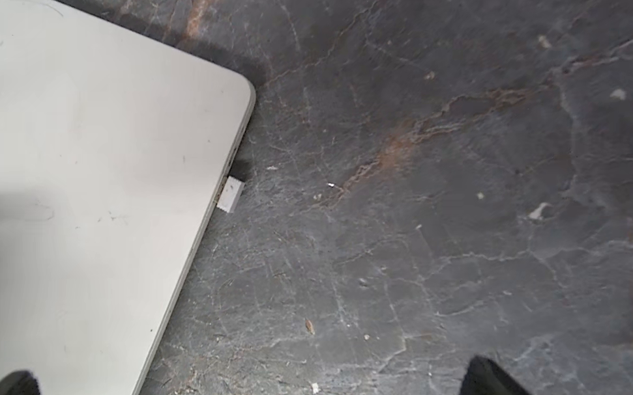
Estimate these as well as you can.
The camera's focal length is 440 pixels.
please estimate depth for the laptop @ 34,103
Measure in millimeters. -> 222
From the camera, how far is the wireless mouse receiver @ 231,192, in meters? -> 0.205
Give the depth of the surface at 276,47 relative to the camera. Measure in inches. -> 7.9
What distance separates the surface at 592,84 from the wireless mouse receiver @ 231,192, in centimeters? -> 14.8
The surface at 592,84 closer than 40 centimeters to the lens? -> Yes.
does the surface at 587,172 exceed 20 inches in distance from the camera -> No.
